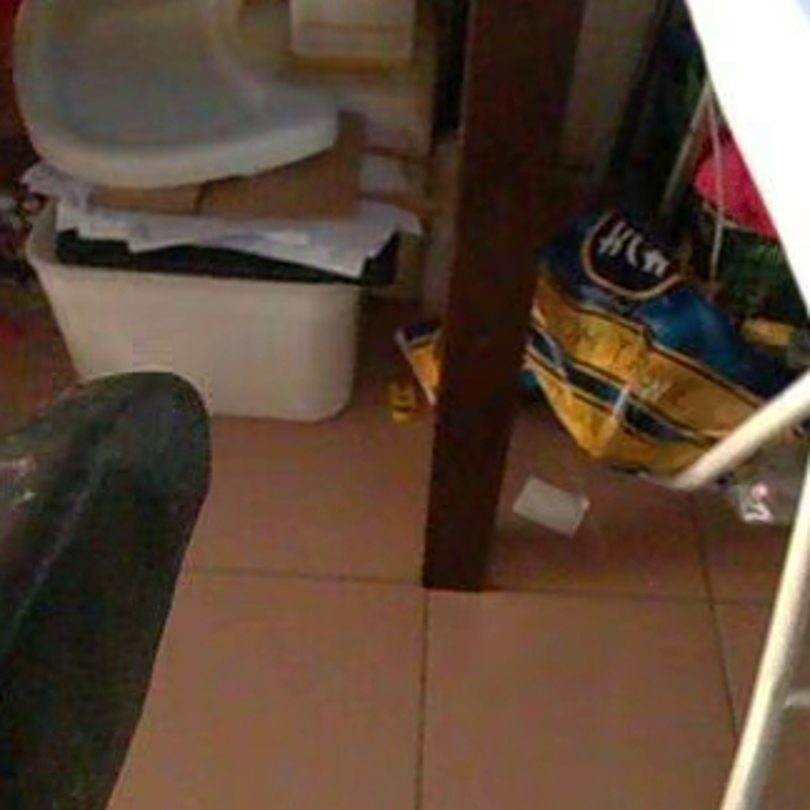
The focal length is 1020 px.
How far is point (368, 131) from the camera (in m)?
1.02
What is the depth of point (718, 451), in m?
0.81
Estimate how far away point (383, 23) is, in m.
1.02
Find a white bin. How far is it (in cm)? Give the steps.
Position in the image: (266, 348)
Endpoints: (44, 288), (354, 368)
Size in pixels = sqrt((354 - 44)^2 + (368 - 288)^2) = 320 px
Real size ≈ 30.1 cm
Depth = focal length * real size / size in pixels = 1020 * 30.1 / 320 = 95.9 cm
